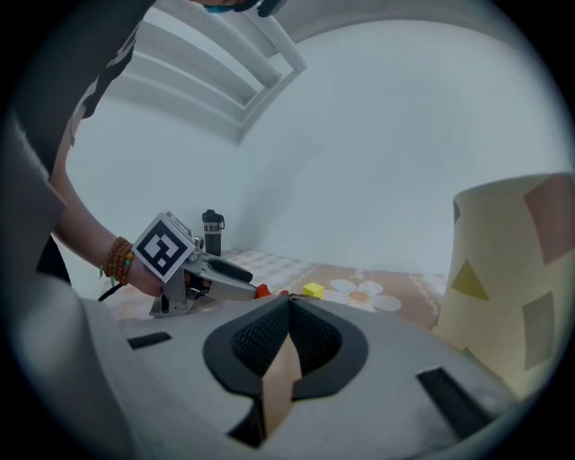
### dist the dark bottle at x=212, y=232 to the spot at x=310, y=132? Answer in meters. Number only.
0.631

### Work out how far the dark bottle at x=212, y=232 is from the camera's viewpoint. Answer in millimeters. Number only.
558

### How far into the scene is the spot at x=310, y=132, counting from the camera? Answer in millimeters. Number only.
536

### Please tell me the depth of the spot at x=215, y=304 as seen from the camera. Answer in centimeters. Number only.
22.7

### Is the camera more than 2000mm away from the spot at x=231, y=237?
No.

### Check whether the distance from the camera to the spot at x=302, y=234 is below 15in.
No.

